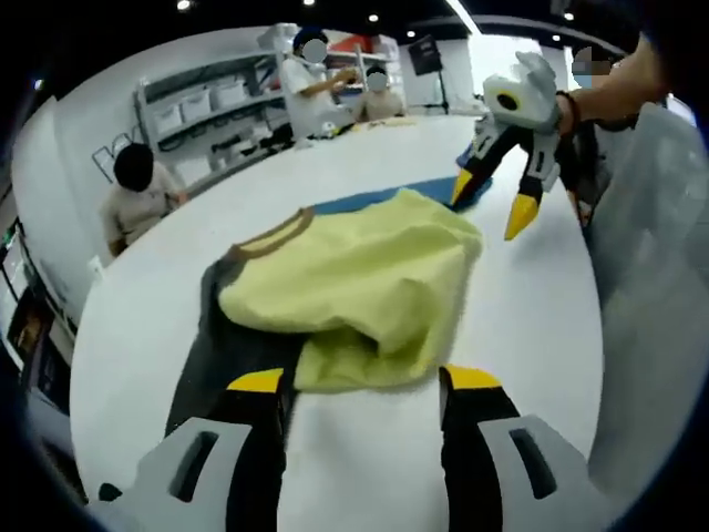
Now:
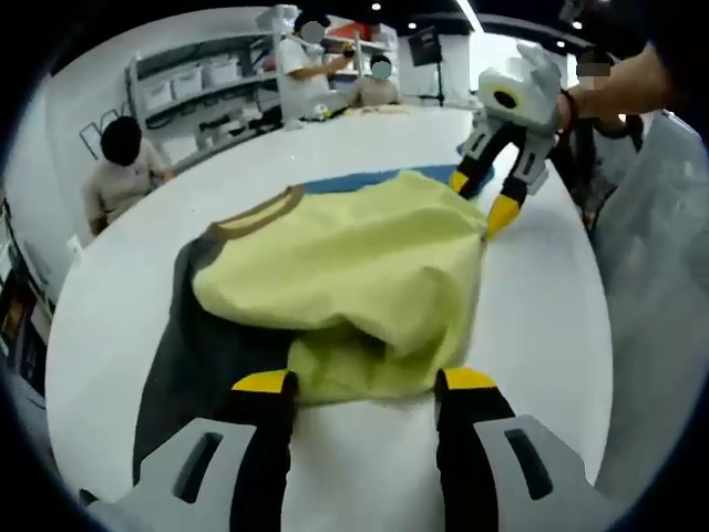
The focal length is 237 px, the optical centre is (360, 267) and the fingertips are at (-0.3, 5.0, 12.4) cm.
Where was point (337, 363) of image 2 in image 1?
[341, 359]
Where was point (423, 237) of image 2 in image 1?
[415, 252]
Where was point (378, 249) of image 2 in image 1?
[375, 264]
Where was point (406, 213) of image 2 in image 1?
[400, 231]
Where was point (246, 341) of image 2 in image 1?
[269, 345]
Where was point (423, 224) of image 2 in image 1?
[415, 240]
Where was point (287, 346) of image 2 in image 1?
[300, 346]
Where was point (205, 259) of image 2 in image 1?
[227, 278]
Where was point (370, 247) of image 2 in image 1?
[371, 263]
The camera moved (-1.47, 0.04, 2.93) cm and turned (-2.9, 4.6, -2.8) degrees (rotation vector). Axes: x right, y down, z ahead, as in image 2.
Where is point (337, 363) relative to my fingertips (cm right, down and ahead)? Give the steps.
Match in image 1: (341, 359)
Lens distortion: small
Corrected for the turn = (341, 359) rotated by (2.9, -4.6, 2.8) degrees = (318, 345)
Parallax in x = 318 − 337 = -19 px
Pixels from centre = 318 − 360 = -42 px
Depth = (focal length × move right − pixels from centre × move ahead) / parallax = (237 × (-1.47) − (-42) × 2.93) / (-19) = (-348.39 − (-123.06)) / (-19) = -225.33 / (-19) = 11.9 cm
Right of the camera ≈ -1.2 cm
Down from the camera ≈ 5.1 cm
Offset = (right, down, depth) − fingertips = (-1.2, 5.1, 11.9) − (-0.3, 5.0, 12.4) = (-0.9, 0.1, -0.5) cm
Would the fingertips close on that exact spot? yes
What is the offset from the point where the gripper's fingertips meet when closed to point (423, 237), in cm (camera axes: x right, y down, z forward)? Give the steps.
Match in image 1: (415, 252)
Lens distortion: small
Corrected for the turn = (415, 252) rotated by (2.9, -4.6, 2.8) degrees = (396, 242)
Parallax in x = 396 − 423 = -27 px
Pixels from centre = 396 − 360 = 36 px
Depth = (focal length × move right − pixels from centre × move ahead) / parallax = (237 × (-1.47) − 36 × 2.93) / (-27) = (-348.39 − 105.48) / (-27) = -453.87 / (-27) = 16.8 cm
Right of the camera ≈ 4.6 cm
Down from the camera ≈ -2.2 cm
Offset = (right, down, depth) − fingertips = (4.6, -2.2, 16.8) − (-0.3, 5.0, 12.4) = (4.9, -7.2, 4.4) cm
Would the fingertips close on that exact spot? no
